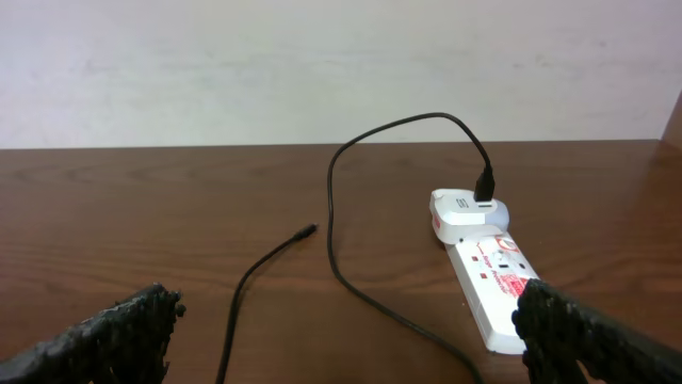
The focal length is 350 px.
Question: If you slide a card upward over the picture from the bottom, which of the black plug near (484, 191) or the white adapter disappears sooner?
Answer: The white adapter.

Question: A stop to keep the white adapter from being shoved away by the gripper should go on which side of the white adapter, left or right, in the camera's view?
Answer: Right.

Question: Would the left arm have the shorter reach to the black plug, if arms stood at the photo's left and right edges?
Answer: No.

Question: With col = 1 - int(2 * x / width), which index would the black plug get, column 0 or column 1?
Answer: Column 0.

